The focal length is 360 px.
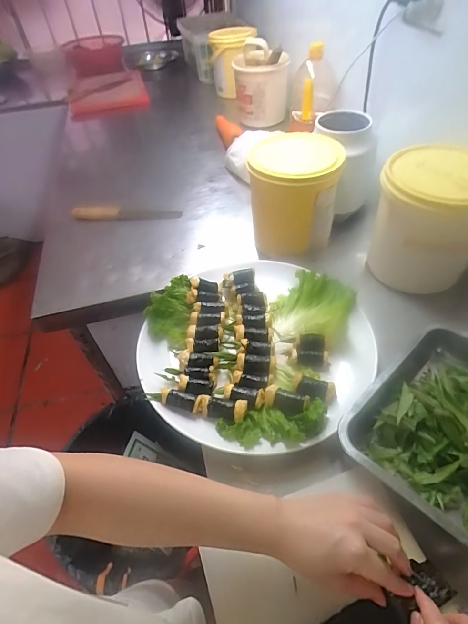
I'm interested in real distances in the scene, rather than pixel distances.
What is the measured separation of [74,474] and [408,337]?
1.507 ft

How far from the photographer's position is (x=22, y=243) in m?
2.055

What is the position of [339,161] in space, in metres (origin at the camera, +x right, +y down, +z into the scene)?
(0.180, -0.257, 0.616)

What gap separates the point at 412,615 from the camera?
1.053 feet

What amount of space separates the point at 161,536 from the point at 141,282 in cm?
50.1

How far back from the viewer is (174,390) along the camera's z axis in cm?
48.8

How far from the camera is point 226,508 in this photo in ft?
1.097

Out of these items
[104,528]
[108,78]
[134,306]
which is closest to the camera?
[104,528]

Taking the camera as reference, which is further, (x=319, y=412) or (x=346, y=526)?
(x=319, y=412)

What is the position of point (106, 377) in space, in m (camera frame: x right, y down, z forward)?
(-0.329, 0.167, 0.931)

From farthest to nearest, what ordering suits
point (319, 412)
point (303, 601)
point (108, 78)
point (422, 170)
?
point (108, 78) > point (422, 170) > point (319, 412) > point (303, 601)

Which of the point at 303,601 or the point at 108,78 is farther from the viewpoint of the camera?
the point at 108,78

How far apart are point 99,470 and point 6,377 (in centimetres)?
154.2

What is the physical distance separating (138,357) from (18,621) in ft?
1.172

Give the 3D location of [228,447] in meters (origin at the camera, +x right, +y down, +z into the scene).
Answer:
(-0.007, 0.166, 0.442)

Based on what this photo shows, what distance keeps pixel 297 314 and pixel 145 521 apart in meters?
0.370

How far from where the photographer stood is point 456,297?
607 mm

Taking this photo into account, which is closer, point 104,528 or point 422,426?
point 104,528

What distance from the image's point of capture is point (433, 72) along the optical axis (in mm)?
792

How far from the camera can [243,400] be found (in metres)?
0.474

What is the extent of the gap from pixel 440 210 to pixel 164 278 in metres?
0.494

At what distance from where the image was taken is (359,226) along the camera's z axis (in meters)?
0.834

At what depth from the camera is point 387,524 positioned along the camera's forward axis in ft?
1.115
